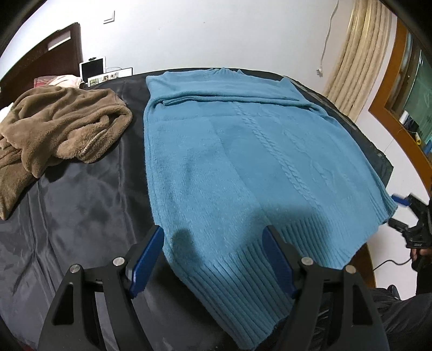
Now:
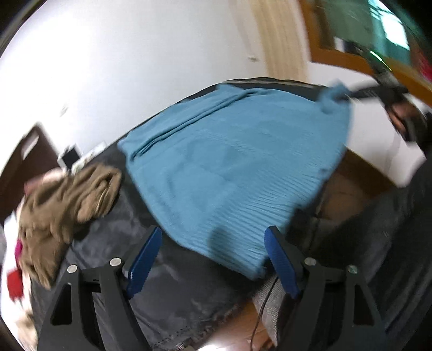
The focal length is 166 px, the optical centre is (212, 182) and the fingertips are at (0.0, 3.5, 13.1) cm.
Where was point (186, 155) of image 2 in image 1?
[222, 140]
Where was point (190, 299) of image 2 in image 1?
[162, 338]
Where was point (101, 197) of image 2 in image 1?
[94, 137]
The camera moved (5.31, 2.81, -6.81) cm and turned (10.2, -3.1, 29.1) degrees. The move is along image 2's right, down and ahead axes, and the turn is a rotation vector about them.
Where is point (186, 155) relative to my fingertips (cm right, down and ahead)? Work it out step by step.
Match in image 1: (222, 140)
Lens distortion: small
With the camera's turn undone = (222, 140) rotated by (-10.2, 3.1, -29.1) degrees = (216, 167)
Parallax in x = 216 − 186 = 30 px
Pixels from centre = 216 − 212 = 4 px
Depth = (focal length × move right − pixels from centre × move ahead) / parallax = (166 × 5.31 − 4 × (-6.81)) / 30 = (881.46 − (-27.24)) / 30 = 908.7 / 30 = 30.3 cm
Right of the camera ≈ -4.8 cm
Down from the camera ≈ -5.1 cm
From the fingertips = (right, down, depth) − fingertips = (-4.8, -5.1, 30.3) − (0.0, 3.5, 13.1) = (-4.8, -8.6, 17.2) cm
Would the fingertips close on that exact spot? no
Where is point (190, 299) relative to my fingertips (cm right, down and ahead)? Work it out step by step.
Match in image 1: (162, 338)
Lens distortion: too large to triangulate
Estimated depth ≈ 12.8 cm
Right of the camera ≈ -2.1 cm
Down from the camera ≈ 11.1 cm
From the fingertips = (right, down, depth) − fingertips = (-2.1, 11.1, 12.8) − (0.0, 3.5, 13.1) = (-2.1, 7.6, -0.3) cm
Would the fingertips close on that exact spot? no
